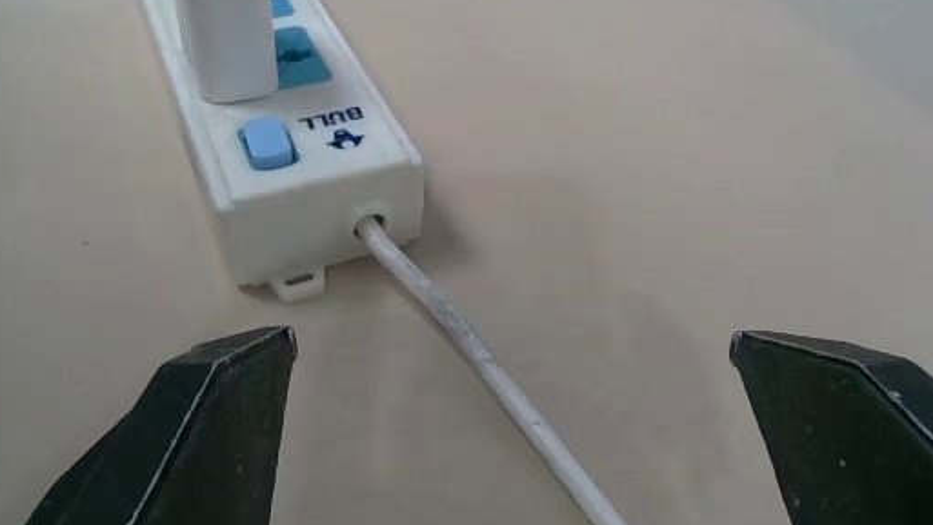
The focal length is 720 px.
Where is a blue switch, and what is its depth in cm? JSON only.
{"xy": [268, 142], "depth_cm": 16.6}
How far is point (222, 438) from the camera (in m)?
0.07
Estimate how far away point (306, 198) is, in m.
0.16
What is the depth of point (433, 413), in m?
0.16
